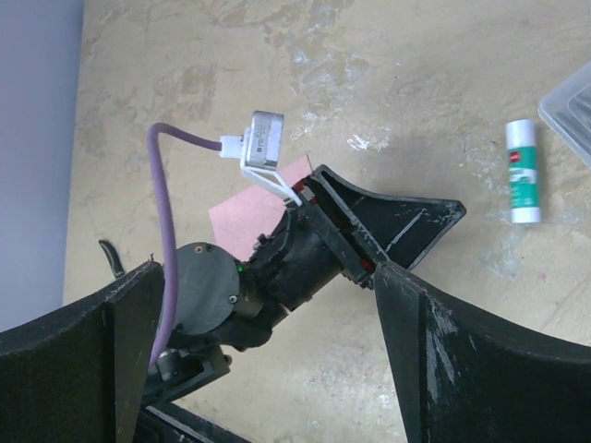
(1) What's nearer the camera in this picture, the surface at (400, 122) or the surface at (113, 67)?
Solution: The surface at (400, 122).
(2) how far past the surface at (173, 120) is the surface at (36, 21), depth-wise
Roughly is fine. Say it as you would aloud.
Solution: Fifteen centimetres.
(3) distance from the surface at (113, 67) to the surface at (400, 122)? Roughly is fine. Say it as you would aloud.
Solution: Fifty-five centimetres.
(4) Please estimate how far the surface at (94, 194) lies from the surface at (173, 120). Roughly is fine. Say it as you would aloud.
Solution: Twenty-four centimetres.
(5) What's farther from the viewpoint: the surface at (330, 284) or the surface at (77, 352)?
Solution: The surface at (330, 284).
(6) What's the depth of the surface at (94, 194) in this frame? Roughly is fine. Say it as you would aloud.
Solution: Seventy-one centimetres.
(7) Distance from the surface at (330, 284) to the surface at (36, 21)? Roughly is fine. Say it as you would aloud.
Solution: Seventy-seven centimetres.
